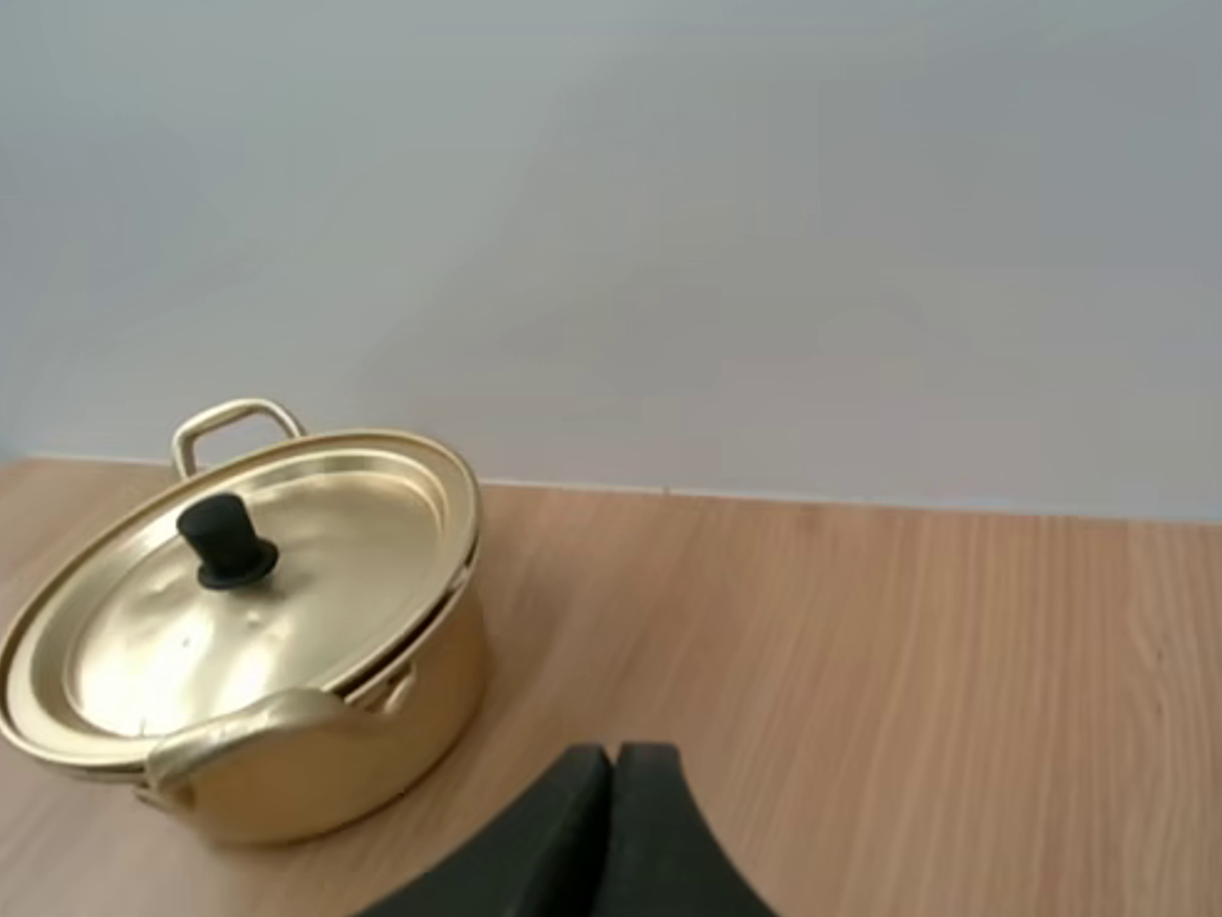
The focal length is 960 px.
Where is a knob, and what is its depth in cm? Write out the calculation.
Pixel: (216, 526)
Opposite edges: (210, 496), (245, 583)
Apparent size = sqrt((245 - 210)**2 + (583 - 496)**2) = 94 px
Real size ~ 3.2 cm
Depth = focal length * real size / apparent size = 960 * 3.2 / 94 = 32.7 cm
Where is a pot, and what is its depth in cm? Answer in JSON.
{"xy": [261, 653], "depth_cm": 30.3}
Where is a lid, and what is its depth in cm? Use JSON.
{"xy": [283, 571], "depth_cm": 33.1}
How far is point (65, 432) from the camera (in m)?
0.583
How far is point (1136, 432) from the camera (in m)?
0.361
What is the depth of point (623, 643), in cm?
38.5
